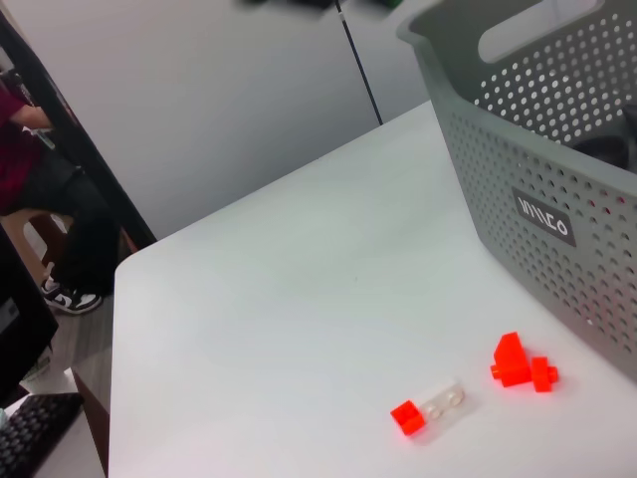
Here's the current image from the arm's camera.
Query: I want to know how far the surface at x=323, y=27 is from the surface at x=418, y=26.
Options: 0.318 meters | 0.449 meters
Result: 0.449 meters
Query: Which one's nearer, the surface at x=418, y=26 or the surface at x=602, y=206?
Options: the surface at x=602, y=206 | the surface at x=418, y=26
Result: the surface at x=602, y=206
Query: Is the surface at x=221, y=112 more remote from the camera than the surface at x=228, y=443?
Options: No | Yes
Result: Yes
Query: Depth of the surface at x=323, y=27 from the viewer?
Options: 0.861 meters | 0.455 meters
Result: 0.861 meters
